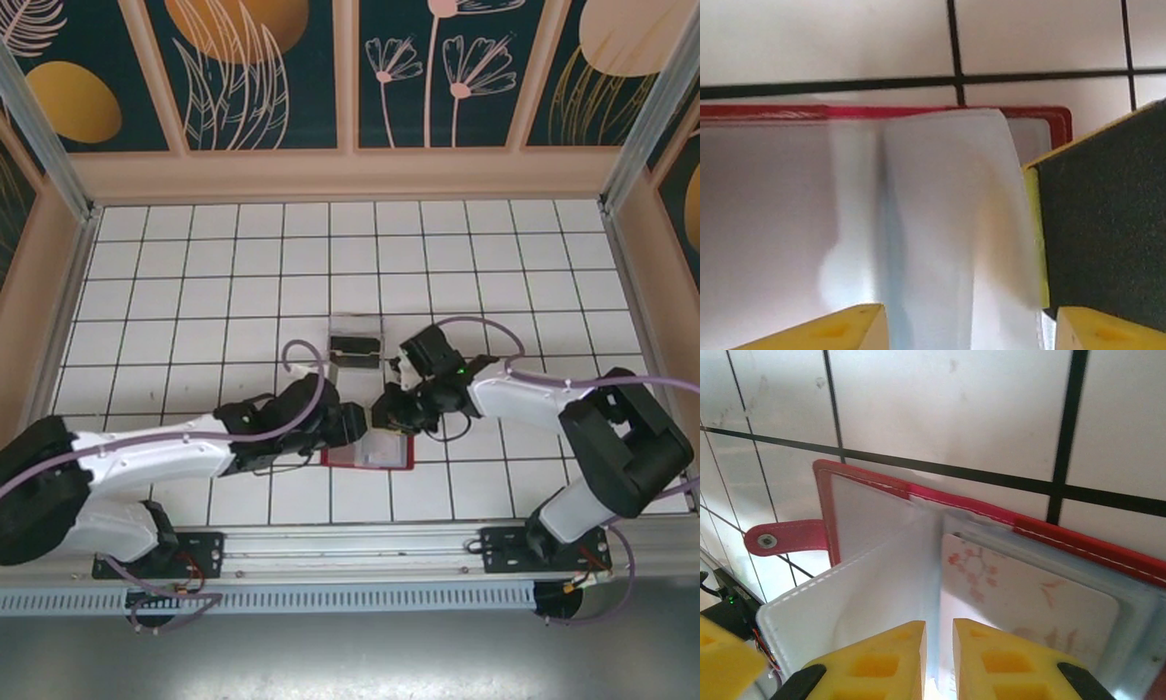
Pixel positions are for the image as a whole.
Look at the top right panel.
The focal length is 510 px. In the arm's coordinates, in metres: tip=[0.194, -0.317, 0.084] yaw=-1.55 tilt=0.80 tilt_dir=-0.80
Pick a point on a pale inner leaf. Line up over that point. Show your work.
Pale inner leaf: at (955, 221)
Where the gripper would land: (821, 270)
Error right in the image ≈ 0.006 m
Error up in the image ≈ 0.018 m
Image right, in the arm's axes = (cos(yaw), sin(yaw)) = (cos(-1.55), sin(-1.55)) = (0.021, -1.000)
Image up, in the arm's axes = (-sin(yaw), cos(yaw)) = (1.000, 0.021)
Move = error right × image right + error up × image up = 0.006 × (0.021, -1.000) + 0.018 × (1.000, 0.021) = (0.018, -0.006) m
Target = tip + move = (0.194, -0.317) + (0.018, -0.006) = (0.212, -0.323) m
Length of the move = √(0.018² + (-0.006)²) = 0.019 m
Already lined up (within 0.02 m)? 0.019 < 0.02, so yes
